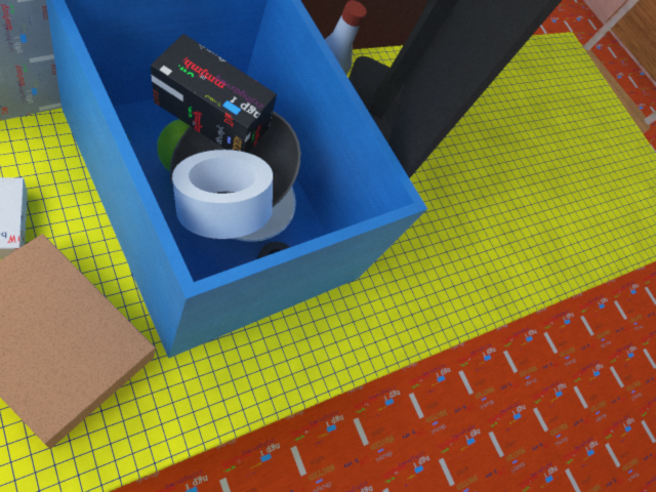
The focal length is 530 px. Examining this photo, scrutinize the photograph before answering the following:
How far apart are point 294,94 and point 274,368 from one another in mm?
391

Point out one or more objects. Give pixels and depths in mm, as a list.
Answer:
- box (60, 341): 594 mm
- monitor (443, 70): 673 mm

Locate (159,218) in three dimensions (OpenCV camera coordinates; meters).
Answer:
(-0.162, -0.026, 0.513)

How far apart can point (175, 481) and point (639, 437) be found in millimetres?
1651

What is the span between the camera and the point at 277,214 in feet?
2.626

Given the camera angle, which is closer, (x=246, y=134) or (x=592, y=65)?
(x=246, y=134)

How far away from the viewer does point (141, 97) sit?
815 millimetres

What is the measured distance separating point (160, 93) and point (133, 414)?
38.5cm

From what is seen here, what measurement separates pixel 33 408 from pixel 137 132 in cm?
41.4

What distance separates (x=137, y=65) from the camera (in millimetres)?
751

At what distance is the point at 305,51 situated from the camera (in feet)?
2.359

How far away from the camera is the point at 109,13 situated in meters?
0.652

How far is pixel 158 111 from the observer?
823mm

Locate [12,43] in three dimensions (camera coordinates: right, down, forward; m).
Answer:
(-0.378, -0.243, 0.639)

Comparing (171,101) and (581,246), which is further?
(581,246)

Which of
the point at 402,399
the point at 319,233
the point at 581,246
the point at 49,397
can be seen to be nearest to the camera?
the point at 49,397

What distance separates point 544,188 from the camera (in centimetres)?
104.4

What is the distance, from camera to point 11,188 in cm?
66.6
